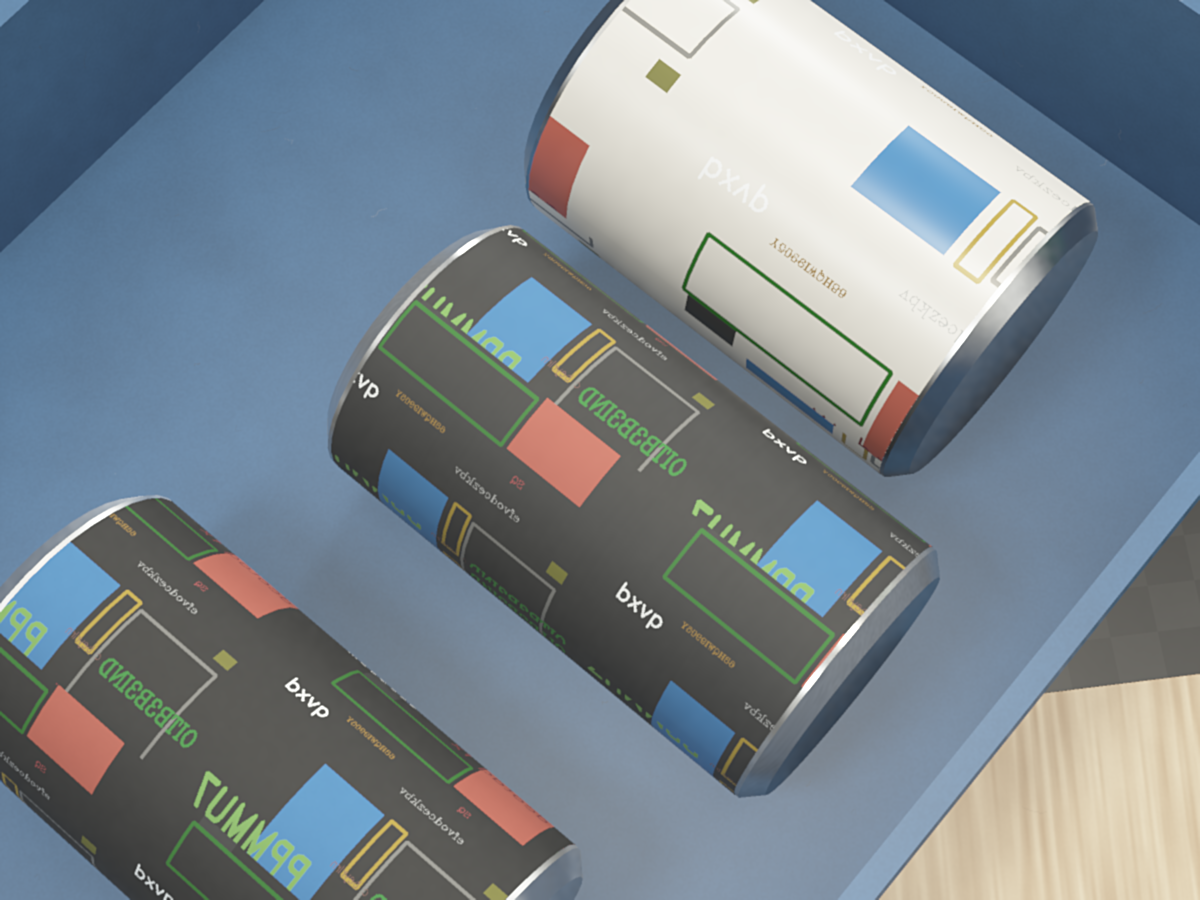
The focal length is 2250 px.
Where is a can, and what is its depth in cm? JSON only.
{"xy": [627, 505], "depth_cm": 44.9}
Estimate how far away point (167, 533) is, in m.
0.456
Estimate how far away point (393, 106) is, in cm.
55.4
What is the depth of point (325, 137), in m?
0.550
